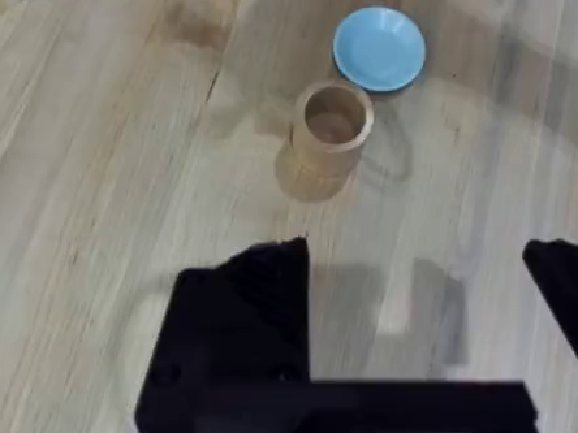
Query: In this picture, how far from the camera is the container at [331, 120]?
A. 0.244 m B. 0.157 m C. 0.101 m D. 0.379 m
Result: D
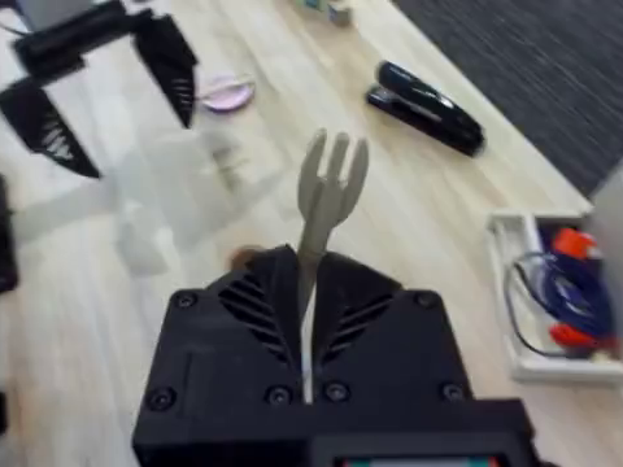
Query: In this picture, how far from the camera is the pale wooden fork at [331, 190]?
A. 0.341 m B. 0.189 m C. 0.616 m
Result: B
